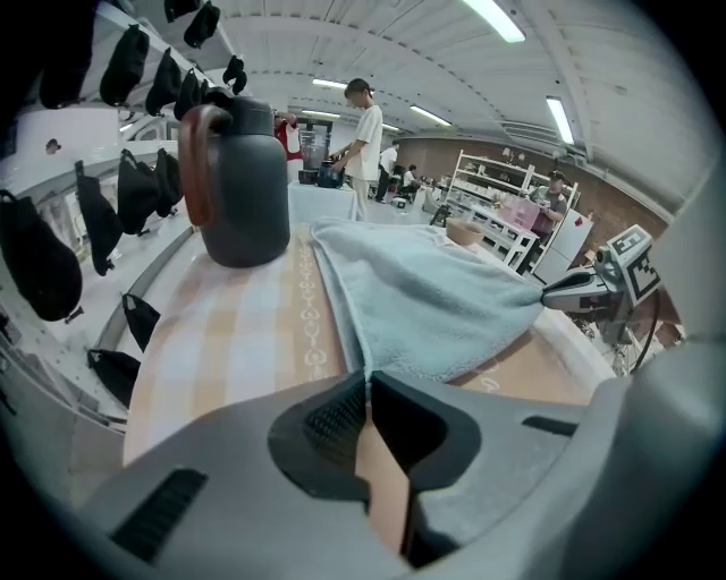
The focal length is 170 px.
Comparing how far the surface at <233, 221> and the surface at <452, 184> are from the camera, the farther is the surface at <452, 184>.
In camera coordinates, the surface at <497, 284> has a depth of 0.24 m.
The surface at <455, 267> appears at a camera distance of 0.26 m.
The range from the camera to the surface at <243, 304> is 0.17 m.
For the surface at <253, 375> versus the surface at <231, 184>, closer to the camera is the surface at <253, 375>.
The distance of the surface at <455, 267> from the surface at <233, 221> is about 0.32 m.
